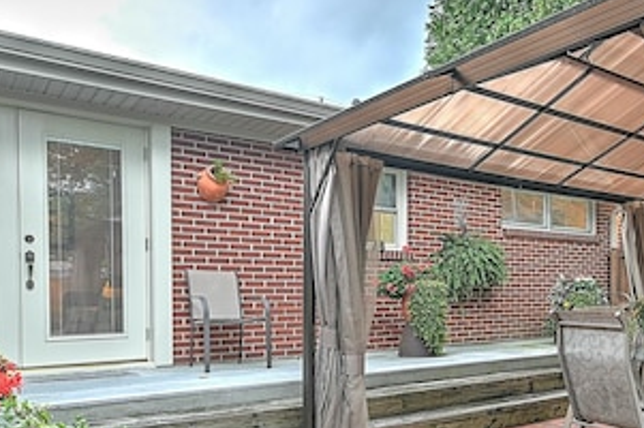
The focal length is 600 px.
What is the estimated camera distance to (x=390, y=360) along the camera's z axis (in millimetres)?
5498

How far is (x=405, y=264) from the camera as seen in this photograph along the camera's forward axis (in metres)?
6.24

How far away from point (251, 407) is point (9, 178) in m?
2.53

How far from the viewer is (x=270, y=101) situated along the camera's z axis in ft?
18.3

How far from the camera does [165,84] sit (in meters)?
5.12

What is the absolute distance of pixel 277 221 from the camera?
5984 millimetres

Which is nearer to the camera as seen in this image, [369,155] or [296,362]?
[369,155]

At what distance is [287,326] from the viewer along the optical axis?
19.2ft

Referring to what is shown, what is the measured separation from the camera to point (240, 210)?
19.1ft

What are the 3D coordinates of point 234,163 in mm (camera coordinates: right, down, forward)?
(-752, -431, 5882)

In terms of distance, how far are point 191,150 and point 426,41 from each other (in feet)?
38.7

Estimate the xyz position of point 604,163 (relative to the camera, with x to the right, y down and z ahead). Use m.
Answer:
(2.25, -0.41, 4.51)

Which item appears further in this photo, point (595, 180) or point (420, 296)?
point (420, 296)

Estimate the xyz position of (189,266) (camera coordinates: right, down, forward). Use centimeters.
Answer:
(-111, 49, 552)

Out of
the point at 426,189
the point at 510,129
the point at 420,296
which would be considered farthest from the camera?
the point at 426,189

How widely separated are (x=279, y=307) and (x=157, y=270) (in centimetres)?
115

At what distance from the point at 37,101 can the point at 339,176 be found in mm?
2617

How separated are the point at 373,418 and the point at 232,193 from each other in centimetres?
251

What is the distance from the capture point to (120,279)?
530cm

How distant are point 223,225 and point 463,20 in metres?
11.5

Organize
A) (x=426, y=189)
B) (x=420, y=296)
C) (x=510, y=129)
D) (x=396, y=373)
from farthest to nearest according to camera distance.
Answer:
(x=426, y=189)
(x=420, y=296)
(x=396, y=373)
(x=510, y=129)

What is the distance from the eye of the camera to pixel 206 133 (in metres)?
5.81

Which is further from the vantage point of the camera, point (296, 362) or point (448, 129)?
point (296, 362)
